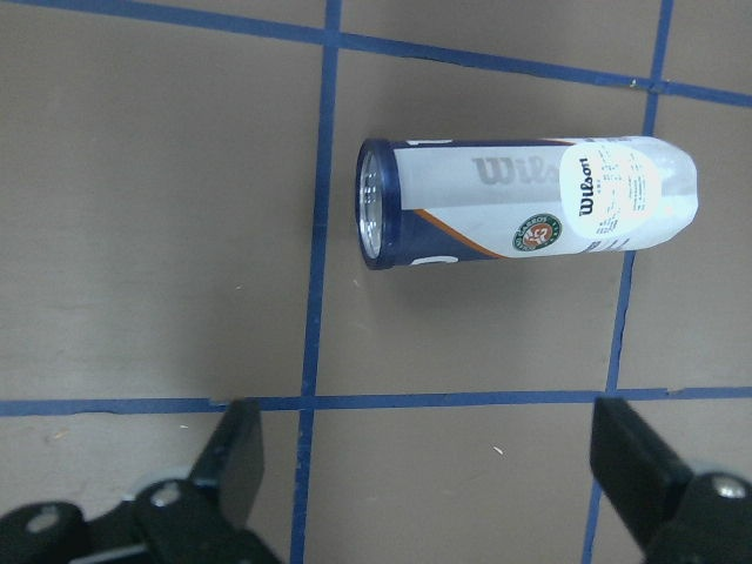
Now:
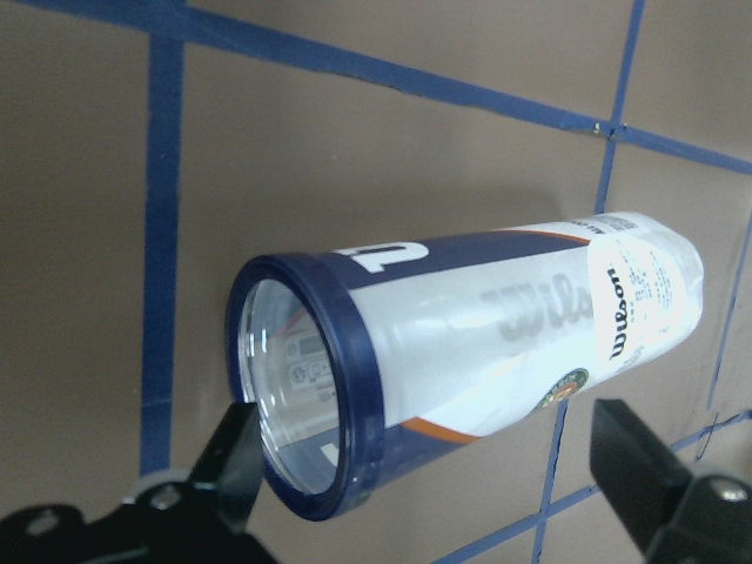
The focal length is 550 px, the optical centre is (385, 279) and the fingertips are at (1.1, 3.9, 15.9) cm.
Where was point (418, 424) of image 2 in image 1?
[423, 213]
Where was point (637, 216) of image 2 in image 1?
[646, 138]
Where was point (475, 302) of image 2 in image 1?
[467, 162]
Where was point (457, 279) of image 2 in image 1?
[461, 151]
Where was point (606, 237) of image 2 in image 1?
[593, 143]
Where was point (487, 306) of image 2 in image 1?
[474, 165]
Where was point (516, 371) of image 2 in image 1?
[489, 202]
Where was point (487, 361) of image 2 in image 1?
[468, 190]
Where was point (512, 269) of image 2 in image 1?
[500, 150]
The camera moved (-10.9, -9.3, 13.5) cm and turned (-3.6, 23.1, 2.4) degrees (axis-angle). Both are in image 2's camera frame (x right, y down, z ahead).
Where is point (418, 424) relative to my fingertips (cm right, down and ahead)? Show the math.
Same point in image 1: (423, 213)
Lens distortion: small
Corrected for the turn = (423, 213) rotated by (3.6, -23.1, -2.4) degrees = (189, 176)
Shift in y = 176 − 424 = -248 px
Pixels from centre = 176 − 279 = -103 px
Depth = (focal length × move down − pixels from centre × move ahead) ÷ shift = (550 × (-9.3) − (-103) × 13.5) ÷ (-248) = (-5115 − (-1390.5)) ÷ (-248) = -3724.5 ÷ (-248) = 15.0 cm
Right of the camera = (x − centre x) × depth ÷ focal length = (418 − 385) × 15.0 ÷ 550 = 0.9 cm
Down from the camera = (y − centre y) × depth ÷ focal length = (424 − 279) × 15.0 ÷ 550 = 4.0 cm
From the fingertips = (right, down, depth) − fingertips = (0.9, 4.0, 15.0) − (1.1, 3.9, 15.9) = (-0.2, 0.1, -0.9) cm
Between the fingers? yes
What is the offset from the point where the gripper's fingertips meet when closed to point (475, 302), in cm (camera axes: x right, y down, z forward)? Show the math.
Same point in image 1: (467, 162)
Lens distortion: small
Corrected for the turn = (467, 162) rotated by (3.6, -23.1, -2.4) degrees = (235, 123)
Shift in x = 235 − 475 = -240 px
Pixels from centre = 235 − 385 = -150 px
Depth = (focal length × move right − pixels from centre × move ahead) ÷ shift = (550 × (-10.9) − (-150) × 13.5) ÷ (-240) = (-5995 − (-2025)) ÷ (-240) = -3970 ÷ (-240) = 16.5 cm
Right of the camera = (x − centre x) × depth ÷ focal length = (475 − 385) × 16.5 ÷ 550 = 2.7 cm
Down from the camera = (y − centre y) × depth ÷ focal length = (302 − 279) × 16.5 ÷ 550 = 0.7 cm
From the fingertips = (right, down, depth) − fingertips = (2.7, 0.7, 16.5) − (1.1, 3.9, 15.9) = (1.6, -3.2, 0.6) cm
Between the fingers? no
